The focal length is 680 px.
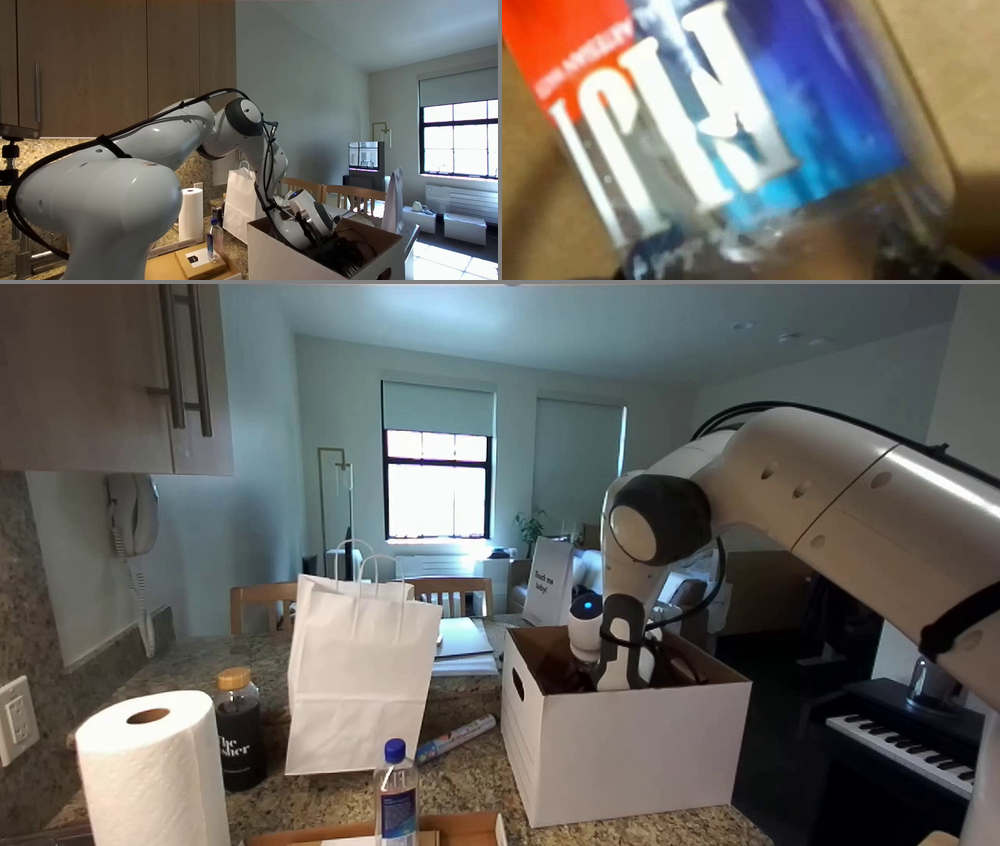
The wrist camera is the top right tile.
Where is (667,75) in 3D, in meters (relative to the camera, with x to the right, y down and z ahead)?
(-0.013, -0.010, 0.106)

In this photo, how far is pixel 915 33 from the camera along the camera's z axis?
8.03 inches

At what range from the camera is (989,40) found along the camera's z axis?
0.198m

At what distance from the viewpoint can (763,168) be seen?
10.9 centimetres

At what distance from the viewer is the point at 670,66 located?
10.6cm

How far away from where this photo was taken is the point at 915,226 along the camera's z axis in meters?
0.121

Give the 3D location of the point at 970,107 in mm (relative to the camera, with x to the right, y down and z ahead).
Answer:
(62, -9, 207)

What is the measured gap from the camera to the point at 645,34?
105mm

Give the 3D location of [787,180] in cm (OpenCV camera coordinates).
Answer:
(0.5, 0.6, 11.0)

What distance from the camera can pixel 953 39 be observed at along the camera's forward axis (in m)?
0.201

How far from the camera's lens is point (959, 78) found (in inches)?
8.06

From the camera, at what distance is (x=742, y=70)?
0.352ft
